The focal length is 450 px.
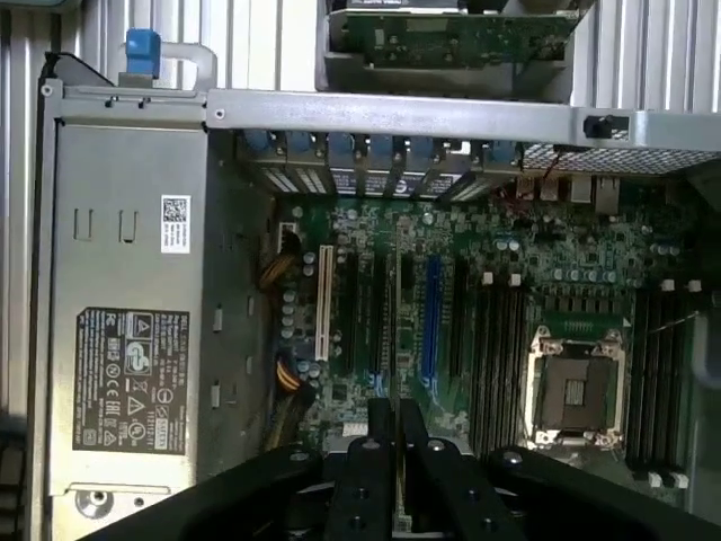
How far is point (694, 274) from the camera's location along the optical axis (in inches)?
13.42

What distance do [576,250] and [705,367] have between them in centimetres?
13.3

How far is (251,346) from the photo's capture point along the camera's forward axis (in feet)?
0.96

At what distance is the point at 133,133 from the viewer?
193 millimetres

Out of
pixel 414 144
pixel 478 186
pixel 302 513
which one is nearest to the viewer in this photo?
pixel 302 513

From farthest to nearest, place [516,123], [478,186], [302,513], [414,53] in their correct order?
[414,53] > [478,186] > [516,123] > [302,513]

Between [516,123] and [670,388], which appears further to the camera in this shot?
[670,388]

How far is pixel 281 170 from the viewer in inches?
9.91

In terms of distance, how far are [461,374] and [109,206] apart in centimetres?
26.3

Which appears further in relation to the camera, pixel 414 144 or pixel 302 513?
pixel 414 144

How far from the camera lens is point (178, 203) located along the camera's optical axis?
195 millimetres

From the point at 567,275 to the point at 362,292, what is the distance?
6.24 inches

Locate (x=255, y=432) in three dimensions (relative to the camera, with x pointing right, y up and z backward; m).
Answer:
(-0.074, -0.110, -0.312)

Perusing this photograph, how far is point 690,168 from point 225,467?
13.30 inches

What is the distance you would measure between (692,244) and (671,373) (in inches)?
4.03

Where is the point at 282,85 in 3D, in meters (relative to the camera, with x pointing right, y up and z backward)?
(-0.063, 0.154, -0.358)

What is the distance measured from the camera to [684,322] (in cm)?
34.1

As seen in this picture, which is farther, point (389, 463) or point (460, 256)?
point (460, 256)

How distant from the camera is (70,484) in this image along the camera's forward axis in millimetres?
197

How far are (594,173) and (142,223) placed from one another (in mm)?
285

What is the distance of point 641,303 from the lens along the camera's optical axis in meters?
0.34

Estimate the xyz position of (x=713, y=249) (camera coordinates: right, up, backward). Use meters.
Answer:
(0.262, 0.019, -0.324)

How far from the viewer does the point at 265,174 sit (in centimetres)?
26.4
